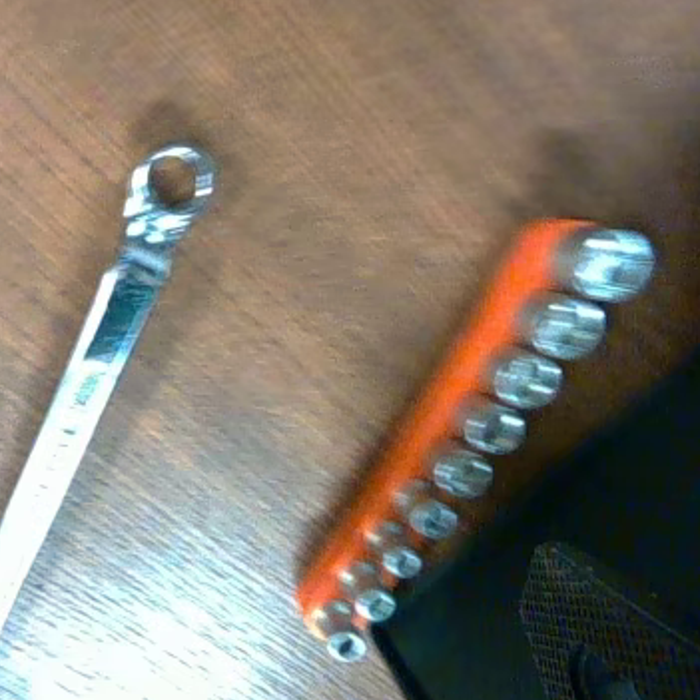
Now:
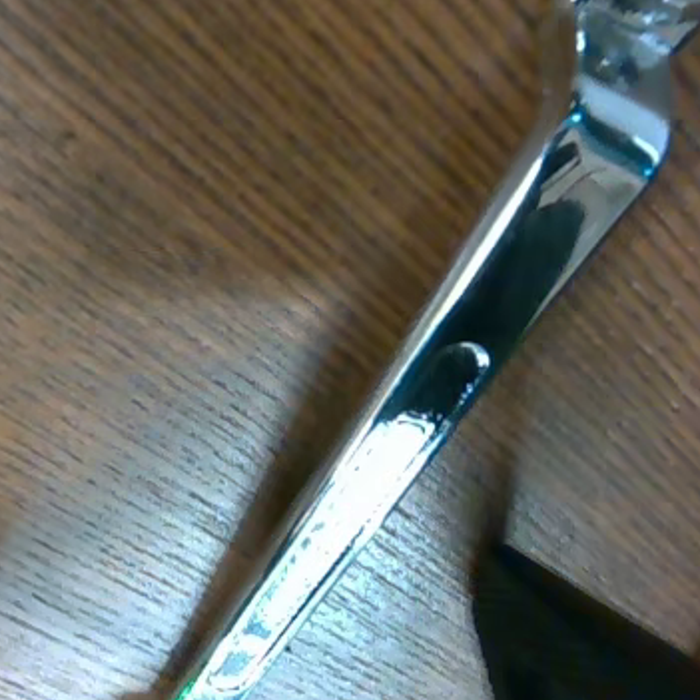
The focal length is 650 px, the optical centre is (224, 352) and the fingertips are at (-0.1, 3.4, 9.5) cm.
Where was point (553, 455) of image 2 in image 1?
[180, 442]
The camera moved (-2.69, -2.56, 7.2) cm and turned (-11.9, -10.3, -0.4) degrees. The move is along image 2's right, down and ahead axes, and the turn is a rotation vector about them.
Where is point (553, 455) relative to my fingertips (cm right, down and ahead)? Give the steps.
Match in image 1: (180, 442)
Lens distortion: small
Corrected for the turn = (180, 442) rotated by (11.9, 10.3, 0.4) degrees = (297, 306)
Shift in x = 297 - 553 = -256 px
Pixels from centre = 297 - 224 = 73 px
Depth = (focal length * move right - pixels from centre * move ahead) / shift = (650 * (-2.69) - 73 * 7.2) / (-256) = (-1748.5 - 525.6) / (-256) = -2274.1 / (-256) = 8.9 cm
Right of the camera = (x - centre x) * depth / focal length = (553 - 224) * 8.9 / 650 = 4.5 cm
Down from the camera = (y - centre y) * depth / focal length = (455 - 352) * 8.9 / 650 = 1.4 cm
From the fingertips = (right, down, depth) - fingertips = (4.5, 1.4, 8.9) - (-0.1, 3.4, 9.5) = (4.6, -2.0, -0.6) cm
If I closed now, would that point be between the fingertips? no
